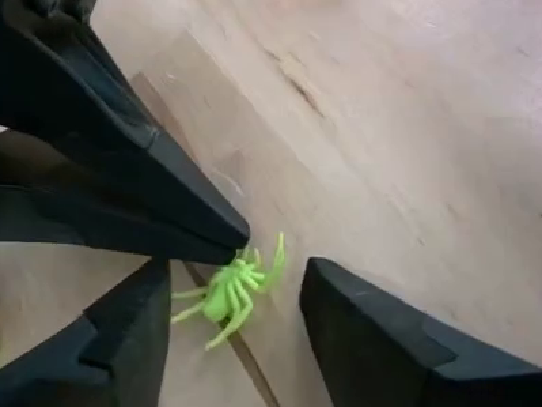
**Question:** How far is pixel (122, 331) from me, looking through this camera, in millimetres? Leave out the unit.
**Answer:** 65

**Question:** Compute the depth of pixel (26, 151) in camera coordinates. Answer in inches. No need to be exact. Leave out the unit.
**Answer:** 4

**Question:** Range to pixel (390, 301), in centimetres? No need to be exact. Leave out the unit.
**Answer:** 8

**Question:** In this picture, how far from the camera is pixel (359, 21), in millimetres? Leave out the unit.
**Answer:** 125

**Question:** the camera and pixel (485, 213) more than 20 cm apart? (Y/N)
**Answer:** N.

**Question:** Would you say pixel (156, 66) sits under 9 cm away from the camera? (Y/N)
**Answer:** N.

